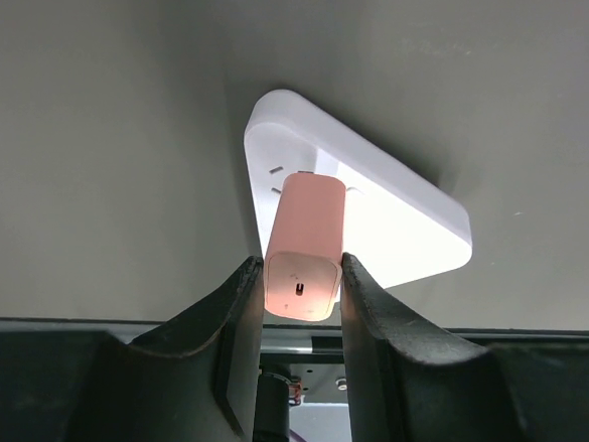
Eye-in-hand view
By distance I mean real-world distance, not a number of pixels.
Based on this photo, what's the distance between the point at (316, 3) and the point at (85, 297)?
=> 10.9 in
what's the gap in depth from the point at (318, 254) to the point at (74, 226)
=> 4.9 in
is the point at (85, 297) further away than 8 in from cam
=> yes
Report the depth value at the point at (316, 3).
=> 6.5 in
